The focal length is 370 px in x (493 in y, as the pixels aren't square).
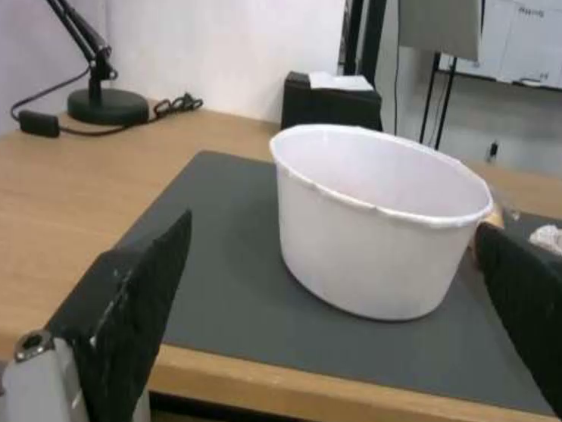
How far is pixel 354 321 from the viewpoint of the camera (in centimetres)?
33.7

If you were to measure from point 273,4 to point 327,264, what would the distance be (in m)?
0.644

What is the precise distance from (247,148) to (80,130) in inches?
11.23

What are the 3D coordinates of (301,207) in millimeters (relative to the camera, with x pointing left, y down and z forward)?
(-19, -2, 328)

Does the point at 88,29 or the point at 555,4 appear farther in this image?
the point at 555,4

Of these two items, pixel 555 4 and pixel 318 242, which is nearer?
pixel 318 242

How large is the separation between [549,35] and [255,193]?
2.861 metres

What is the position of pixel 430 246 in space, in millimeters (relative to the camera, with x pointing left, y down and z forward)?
(-126, 22, 300)

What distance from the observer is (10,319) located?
0.302 meters

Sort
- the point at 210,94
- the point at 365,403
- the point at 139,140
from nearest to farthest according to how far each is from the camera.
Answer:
1. the point at 365,403
2. the point at 139,140
3. the point at 210,94

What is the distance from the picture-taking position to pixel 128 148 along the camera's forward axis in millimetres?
618

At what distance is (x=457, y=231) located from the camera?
302 mm

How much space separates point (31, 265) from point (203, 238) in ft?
0.533

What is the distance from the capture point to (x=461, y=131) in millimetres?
2849

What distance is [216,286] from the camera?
35.9 centimetres

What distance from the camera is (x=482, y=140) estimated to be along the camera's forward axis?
2.849 metres

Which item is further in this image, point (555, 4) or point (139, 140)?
point (555, 4)

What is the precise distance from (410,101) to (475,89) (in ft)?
1.640

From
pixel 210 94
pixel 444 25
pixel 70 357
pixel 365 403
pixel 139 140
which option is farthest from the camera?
pixel 444 25

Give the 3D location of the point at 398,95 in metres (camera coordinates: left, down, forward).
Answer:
(-0.895, -0.661, 2.780)

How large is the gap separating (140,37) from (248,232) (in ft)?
2.052

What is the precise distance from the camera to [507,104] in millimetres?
2745

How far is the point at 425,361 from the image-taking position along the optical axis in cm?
30.9
